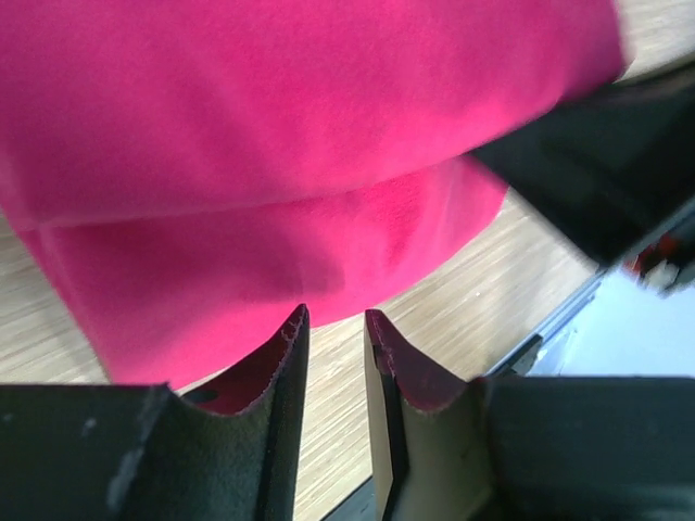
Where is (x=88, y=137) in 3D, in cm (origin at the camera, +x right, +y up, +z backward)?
(-5.8, 2.8, -9.3)

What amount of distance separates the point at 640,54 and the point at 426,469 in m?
0.45

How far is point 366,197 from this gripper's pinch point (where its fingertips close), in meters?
0.05

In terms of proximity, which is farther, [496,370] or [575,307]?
[575,307]

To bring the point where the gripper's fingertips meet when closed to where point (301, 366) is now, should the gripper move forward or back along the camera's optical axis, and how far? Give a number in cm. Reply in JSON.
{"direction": "back", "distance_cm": 3.2}

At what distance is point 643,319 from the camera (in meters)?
0.68

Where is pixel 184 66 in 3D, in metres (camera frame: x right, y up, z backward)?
(-0.039, 0.047, -0.101)

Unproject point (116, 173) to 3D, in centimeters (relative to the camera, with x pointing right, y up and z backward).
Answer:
(-5.5, 2.1, -10.0)

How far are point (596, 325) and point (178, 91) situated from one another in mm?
814

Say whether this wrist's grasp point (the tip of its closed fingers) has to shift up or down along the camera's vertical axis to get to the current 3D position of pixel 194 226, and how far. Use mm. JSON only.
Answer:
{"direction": "up", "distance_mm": 29}

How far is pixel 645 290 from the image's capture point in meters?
0.66

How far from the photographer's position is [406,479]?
0.208ft

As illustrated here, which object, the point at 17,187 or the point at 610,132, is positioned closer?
the point at 17,187

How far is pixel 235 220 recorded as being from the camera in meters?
0.13

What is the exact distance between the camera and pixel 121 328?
12.4cm

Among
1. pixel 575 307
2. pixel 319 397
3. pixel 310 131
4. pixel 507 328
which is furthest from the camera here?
pixel 575 307

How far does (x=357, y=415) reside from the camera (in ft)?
1.07

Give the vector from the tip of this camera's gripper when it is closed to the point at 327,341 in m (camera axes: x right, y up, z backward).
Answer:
(-0.009, -0.028, -0.103)

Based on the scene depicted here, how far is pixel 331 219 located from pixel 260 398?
0.09 m

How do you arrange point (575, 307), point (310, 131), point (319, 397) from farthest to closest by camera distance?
1. point (575, 307)
2. point (319, 397)
3. point (310, 131)

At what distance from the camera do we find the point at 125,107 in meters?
0.10

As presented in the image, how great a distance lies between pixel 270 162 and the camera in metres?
0.12

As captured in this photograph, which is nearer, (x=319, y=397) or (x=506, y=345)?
(x=319, y=397)

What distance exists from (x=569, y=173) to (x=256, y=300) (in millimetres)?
125

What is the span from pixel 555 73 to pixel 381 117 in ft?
0.24

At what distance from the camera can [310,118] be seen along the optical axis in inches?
5.05
